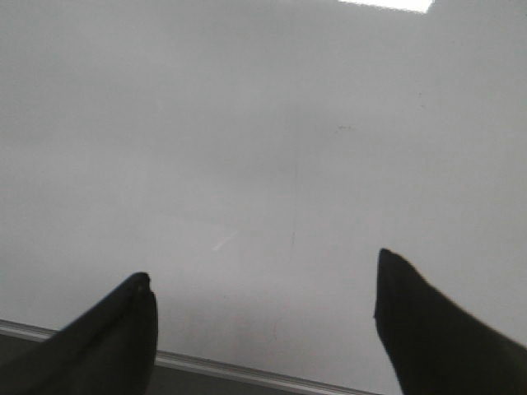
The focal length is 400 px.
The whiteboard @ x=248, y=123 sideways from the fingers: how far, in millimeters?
left 14
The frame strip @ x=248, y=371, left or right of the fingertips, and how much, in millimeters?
left 16
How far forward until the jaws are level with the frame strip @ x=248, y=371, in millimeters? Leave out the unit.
199
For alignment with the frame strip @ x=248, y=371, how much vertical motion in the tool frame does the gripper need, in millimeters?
down 223
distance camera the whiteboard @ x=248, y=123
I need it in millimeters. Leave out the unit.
288
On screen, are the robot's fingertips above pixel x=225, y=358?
yes
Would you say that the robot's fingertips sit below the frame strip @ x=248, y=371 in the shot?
no
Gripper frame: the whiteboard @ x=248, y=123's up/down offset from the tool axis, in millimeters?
up 13
